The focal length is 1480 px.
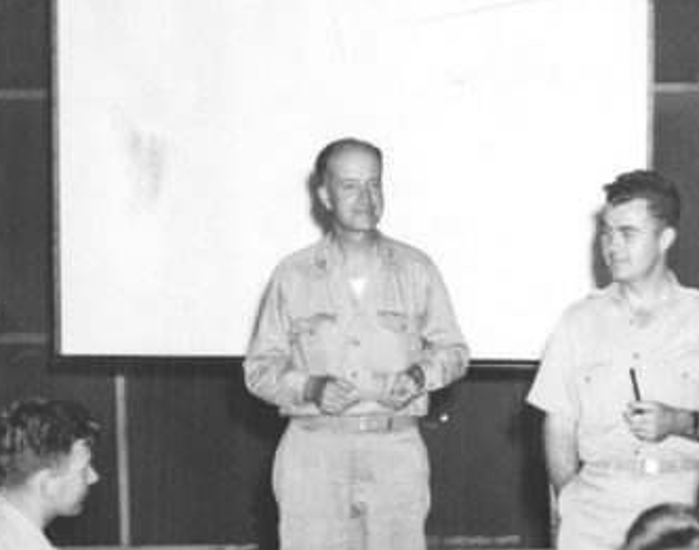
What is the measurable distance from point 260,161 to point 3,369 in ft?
9.28

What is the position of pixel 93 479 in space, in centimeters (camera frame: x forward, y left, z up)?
(369, 63, -50)

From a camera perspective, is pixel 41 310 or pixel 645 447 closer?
pixel 645 447

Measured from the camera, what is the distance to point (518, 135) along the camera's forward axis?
5.86m

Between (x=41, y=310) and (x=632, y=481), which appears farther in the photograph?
(x=41, y=310)

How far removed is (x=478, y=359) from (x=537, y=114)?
992mm

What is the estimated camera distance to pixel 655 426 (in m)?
3.87

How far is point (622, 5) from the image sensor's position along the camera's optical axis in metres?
5.65

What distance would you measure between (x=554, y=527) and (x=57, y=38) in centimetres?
290

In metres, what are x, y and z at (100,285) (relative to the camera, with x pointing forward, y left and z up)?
(6.07, 1.00, -0.05)

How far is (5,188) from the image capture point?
8.20 meters

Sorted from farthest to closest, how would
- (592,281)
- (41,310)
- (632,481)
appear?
(41,310), (592,281), (632,481)

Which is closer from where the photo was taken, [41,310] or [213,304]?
[213,304]

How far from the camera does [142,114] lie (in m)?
6.01

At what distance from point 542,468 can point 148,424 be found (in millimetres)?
2149

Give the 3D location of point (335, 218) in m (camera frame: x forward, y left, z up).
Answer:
(4.59, 0.04, 0.17)

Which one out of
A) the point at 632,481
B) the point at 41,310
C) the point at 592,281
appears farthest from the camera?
the point at 41,310

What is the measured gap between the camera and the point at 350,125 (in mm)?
5989

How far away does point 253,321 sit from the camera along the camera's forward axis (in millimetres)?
6089

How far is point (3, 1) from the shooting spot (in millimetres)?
8174

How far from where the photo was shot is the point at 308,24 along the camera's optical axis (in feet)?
19.6

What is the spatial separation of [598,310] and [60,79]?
2.75 metres

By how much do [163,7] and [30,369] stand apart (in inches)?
115
